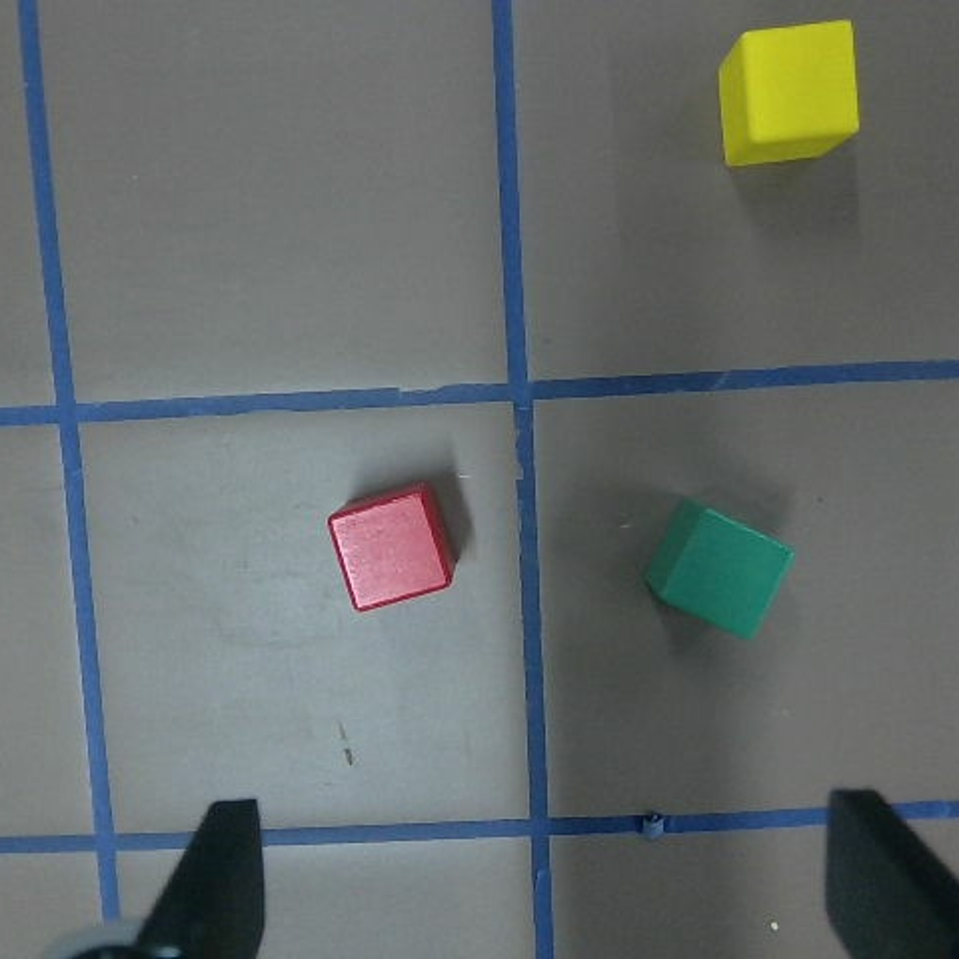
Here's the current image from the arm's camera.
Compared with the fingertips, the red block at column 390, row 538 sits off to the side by 5.0cm to the left.
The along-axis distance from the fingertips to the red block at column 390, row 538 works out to 28.1cm.
